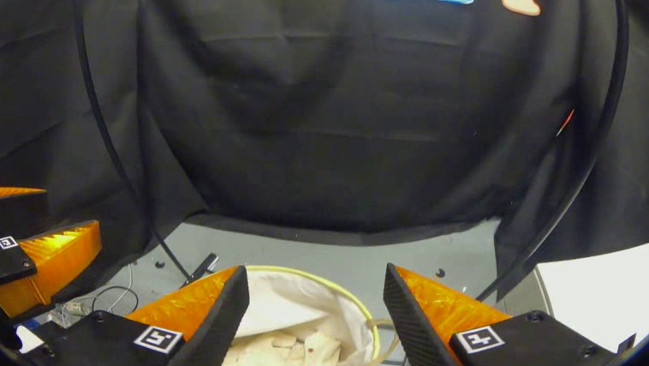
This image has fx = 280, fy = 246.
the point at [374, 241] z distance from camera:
108 centimetres.
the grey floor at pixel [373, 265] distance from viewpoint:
101 centimetres.
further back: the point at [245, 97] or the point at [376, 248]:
The point at [376, 248].
